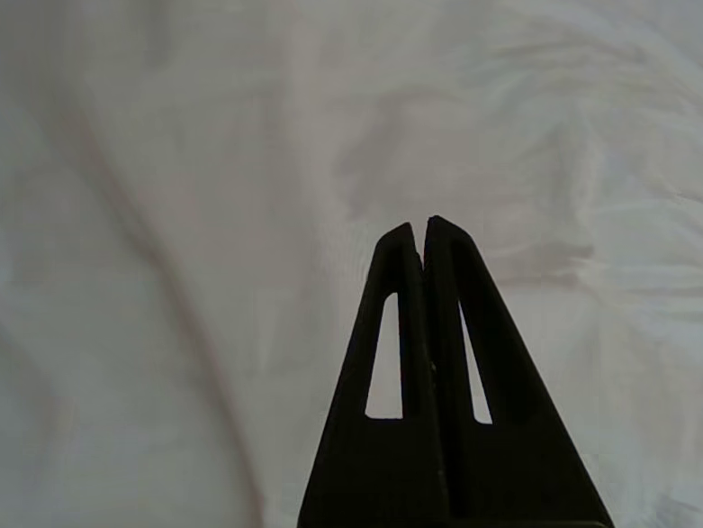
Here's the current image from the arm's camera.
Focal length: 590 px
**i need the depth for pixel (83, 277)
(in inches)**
8.2 inches.

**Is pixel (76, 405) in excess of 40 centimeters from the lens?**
No.

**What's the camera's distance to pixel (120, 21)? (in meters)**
0.239 meters.

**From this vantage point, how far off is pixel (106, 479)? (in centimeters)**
20.5 centimeters.

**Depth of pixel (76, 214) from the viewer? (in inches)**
8.3 inches.

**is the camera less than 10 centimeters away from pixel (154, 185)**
No.

